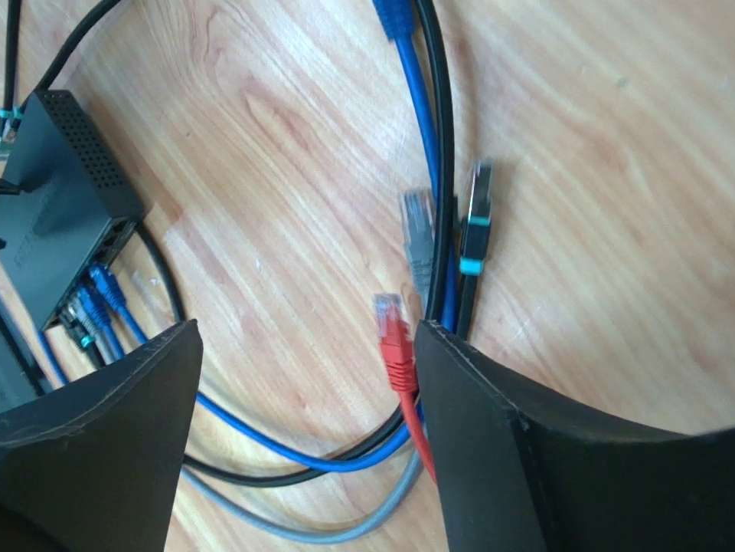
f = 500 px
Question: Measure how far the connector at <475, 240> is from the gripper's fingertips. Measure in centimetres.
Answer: 8.2 centimetres

